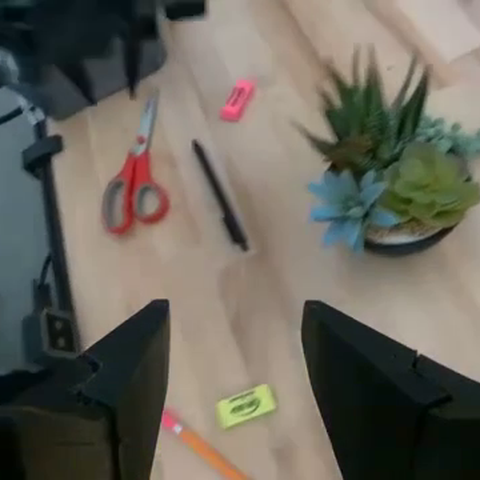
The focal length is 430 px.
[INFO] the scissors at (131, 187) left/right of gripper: left
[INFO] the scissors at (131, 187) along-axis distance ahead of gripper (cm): 37
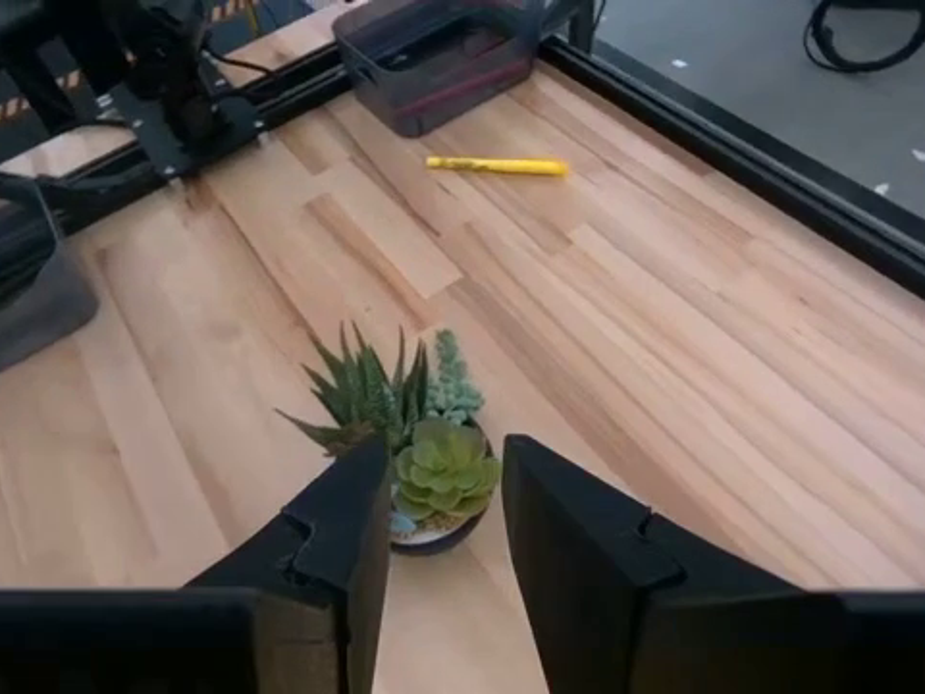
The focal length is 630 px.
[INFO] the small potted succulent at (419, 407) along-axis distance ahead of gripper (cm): 26
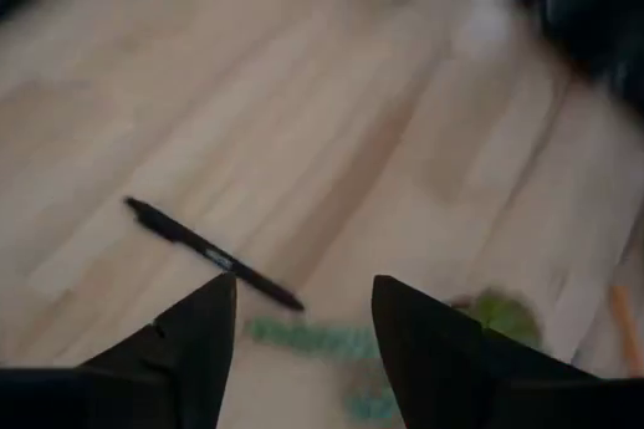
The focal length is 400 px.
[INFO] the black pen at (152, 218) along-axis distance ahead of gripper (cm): 16
